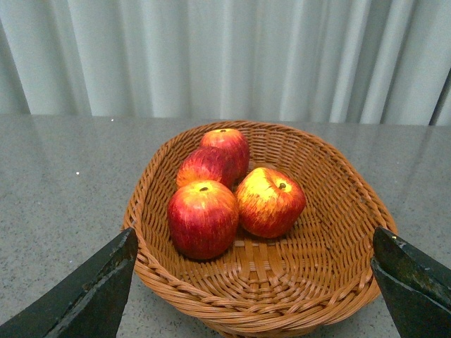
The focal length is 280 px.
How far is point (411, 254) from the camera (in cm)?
8.1
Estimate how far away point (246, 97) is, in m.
0.651
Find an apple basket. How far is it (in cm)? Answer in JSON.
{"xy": [298, 282], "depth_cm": 24.4}
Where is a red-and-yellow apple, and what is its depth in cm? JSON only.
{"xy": [202, 209], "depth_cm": 23.8}
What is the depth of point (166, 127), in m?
0.605
